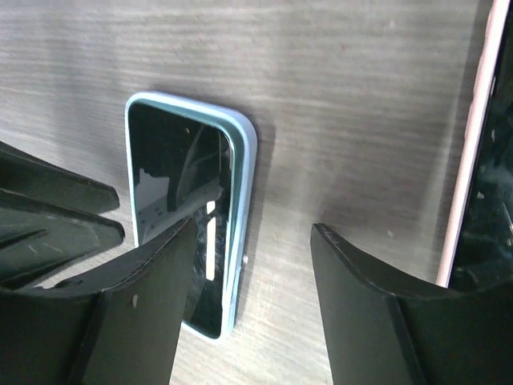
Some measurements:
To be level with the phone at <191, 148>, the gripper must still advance thirty-three millimetres.
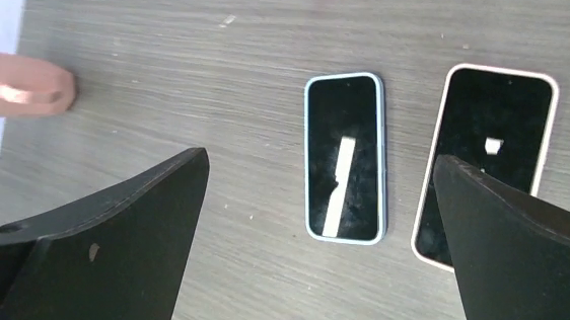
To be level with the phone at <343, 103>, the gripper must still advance one hundred sixty millimetres.
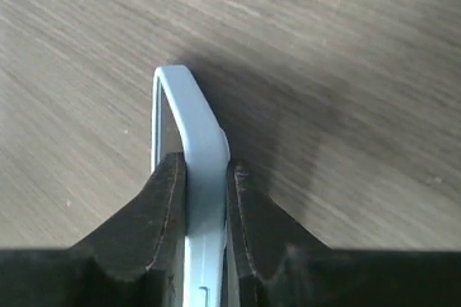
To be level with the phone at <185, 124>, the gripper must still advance seven millimetres.
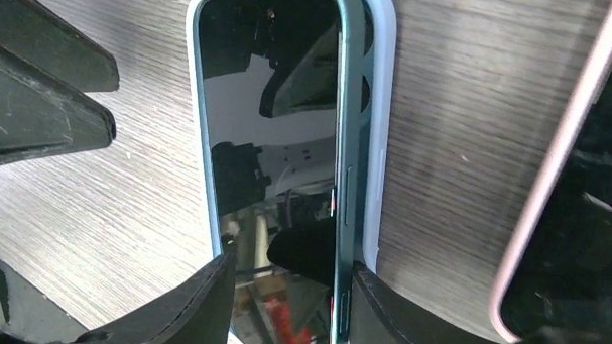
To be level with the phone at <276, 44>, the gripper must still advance thirty-four millimetres.
